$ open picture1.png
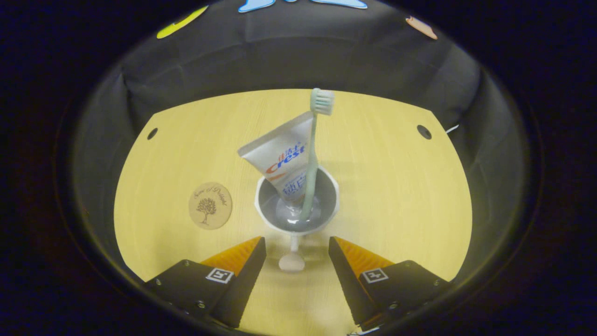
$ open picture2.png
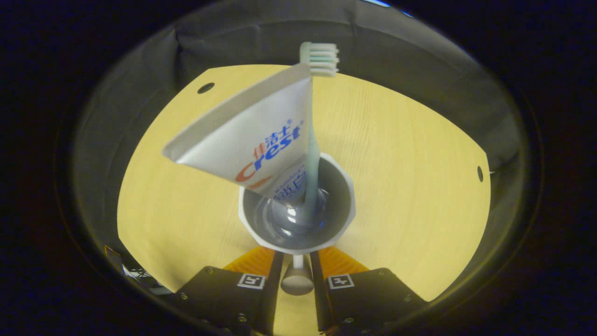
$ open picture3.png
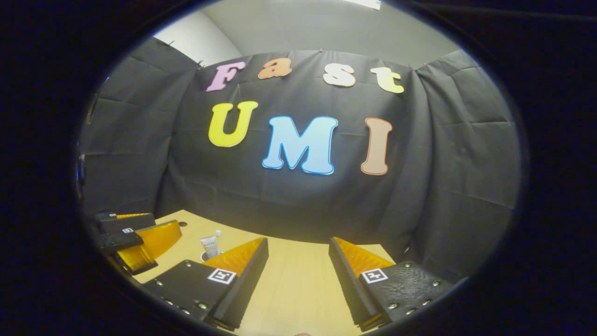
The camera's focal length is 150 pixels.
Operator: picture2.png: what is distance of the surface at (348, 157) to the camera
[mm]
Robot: Around 226 mm
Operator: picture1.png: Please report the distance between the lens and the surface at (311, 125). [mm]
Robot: Around 96 mm
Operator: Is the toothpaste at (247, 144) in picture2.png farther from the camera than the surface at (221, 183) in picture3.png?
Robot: No
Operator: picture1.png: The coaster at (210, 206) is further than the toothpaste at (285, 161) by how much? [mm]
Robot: Around 125 mm
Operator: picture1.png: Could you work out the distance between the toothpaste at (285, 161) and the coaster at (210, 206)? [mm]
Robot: Around 208 mm
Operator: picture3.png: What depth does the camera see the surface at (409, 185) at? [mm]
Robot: Around 670 mm
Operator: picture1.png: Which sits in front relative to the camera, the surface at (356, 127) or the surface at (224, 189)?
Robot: The surface at (224, 189)
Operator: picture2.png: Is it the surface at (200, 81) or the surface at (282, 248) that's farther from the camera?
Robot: The surface at (200, 81)
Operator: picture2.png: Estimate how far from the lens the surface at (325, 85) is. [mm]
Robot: Around 282 mm
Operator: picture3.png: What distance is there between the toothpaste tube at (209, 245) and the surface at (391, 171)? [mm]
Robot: Around 855 mm
